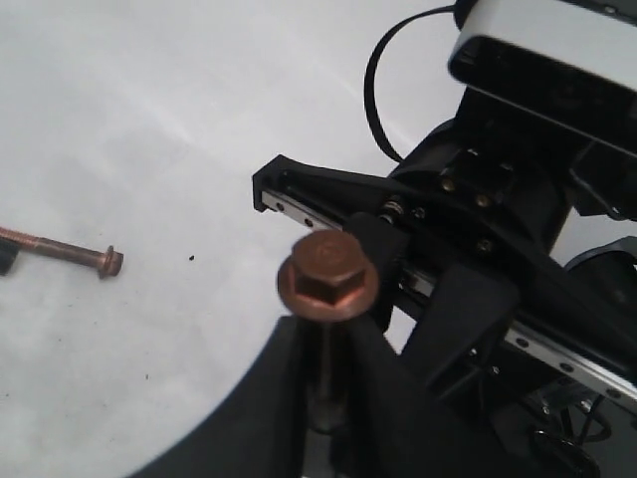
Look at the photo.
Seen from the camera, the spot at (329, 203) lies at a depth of 204 millimetres.
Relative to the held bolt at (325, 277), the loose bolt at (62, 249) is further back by 191 millimetres.
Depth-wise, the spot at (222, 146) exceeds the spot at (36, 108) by 106 millimetres.
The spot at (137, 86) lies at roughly 429 millimetres from the camera.
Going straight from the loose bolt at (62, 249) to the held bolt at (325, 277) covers 241 millimetres.
